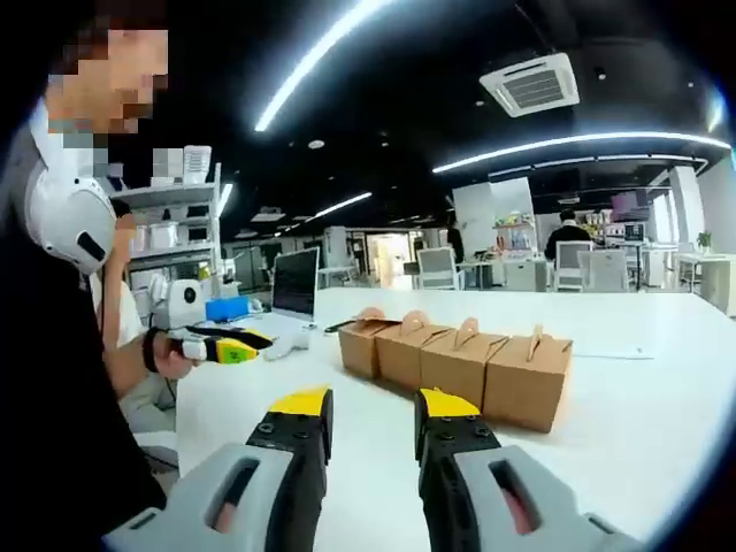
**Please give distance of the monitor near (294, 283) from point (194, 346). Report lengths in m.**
0.7

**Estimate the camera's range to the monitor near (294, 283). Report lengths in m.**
0.9

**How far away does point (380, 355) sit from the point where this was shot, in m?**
0.4

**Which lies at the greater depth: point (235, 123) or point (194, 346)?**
point (235, 123)

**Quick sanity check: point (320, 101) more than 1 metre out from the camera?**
Yes.

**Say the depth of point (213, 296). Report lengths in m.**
1.9

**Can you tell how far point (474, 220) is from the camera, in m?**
4.6

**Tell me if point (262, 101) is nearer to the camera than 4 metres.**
Yes.

